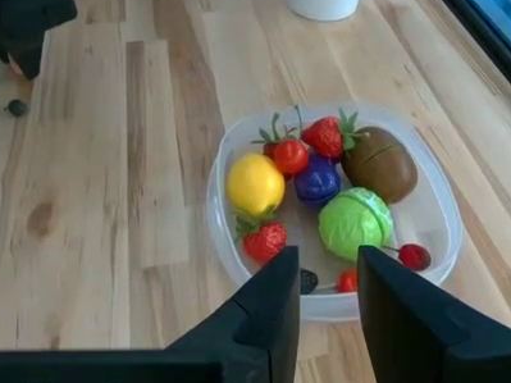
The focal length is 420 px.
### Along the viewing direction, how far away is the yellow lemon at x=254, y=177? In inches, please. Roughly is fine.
About 12 inches.

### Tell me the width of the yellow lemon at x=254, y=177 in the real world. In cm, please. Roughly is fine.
About 4 centimetres.

